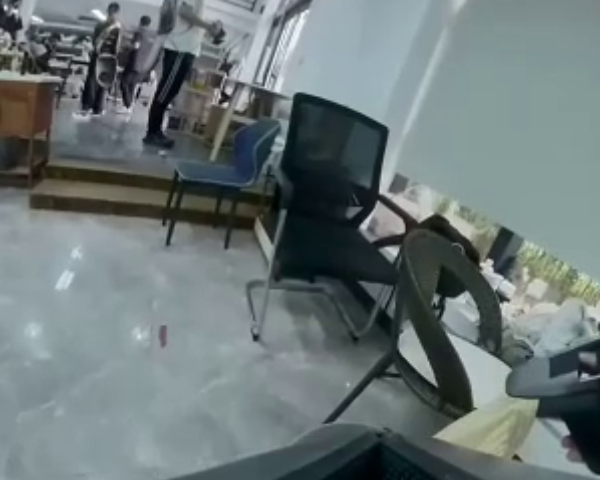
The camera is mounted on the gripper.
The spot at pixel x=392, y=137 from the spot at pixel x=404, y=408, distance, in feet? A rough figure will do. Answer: 5
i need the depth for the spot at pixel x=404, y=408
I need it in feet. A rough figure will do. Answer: 3
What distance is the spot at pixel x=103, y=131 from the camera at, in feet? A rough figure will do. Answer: 10
